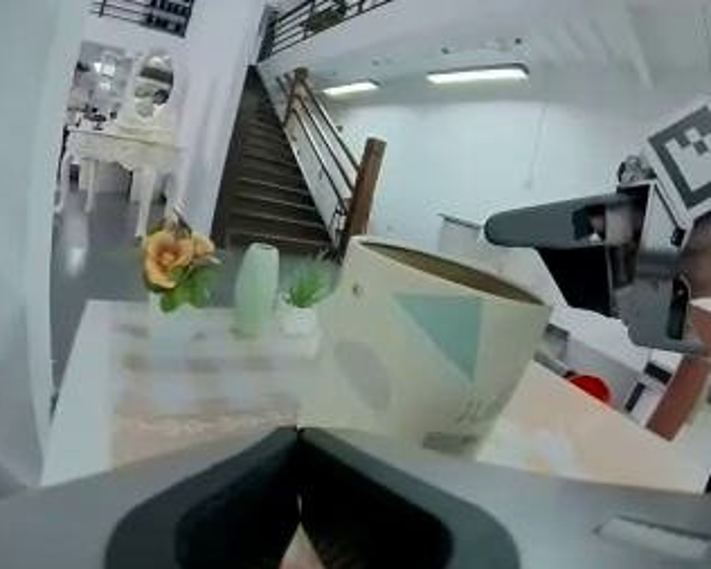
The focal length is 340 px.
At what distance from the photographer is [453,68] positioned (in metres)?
3.264

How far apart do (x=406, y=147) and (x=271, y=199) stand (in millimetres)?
1885

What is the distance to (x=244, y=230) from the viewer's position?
293.3cm

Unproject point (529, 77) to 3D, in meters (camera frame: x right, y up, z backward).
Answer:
(1.864, 2.076, -3.046)

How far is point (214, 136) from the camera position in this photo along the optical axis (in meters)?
2.332

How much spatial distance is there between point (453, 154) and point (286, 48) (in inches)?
123.08

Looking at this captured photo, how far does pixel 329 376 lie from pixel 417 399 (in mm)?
74

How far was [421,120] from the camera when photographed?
396.3cm

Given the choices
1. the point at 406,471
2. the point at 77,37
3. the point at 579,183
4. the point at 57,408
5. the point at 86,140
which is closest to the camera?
the point at 406,471

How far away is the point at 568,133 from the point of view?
9.351 ft

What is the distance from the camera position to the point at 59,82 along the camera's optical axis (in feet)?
1.304

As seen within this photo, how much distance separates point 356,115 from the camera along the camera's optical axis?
4730 mm

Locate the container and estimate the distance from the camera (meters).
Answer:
(444, 349), 0.220 meters

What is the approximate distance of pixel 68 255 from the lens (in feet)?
5.227

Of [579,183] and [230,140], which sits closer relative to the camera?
[230,140]

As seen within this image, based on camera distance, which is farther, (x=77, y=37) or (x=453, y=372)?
(x=77, y=37)

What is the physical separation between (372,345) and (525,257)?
3.120 meters

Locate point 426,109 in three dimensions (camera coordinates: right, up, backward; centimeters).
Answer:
(92.5, 214.2, -390.9)
